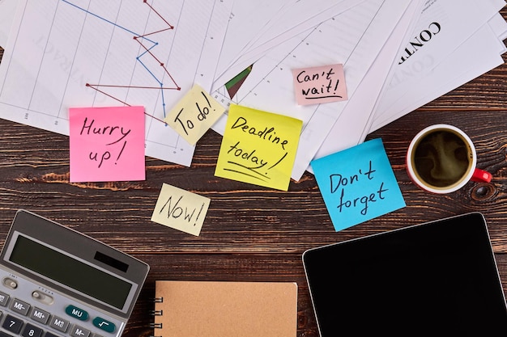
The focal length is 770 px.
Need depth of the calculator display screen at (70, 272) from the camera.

74.3 centimeters

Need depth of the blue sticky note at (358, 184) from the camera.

79.5 centimeters

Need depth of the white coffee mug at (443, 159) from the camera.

77.2 centimeters

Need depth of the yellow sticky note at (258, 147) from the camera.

79.2 centimeters

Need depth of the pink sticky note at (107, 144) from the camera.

78.6 centimeters

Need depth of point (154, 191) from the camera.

79.0 centimeters

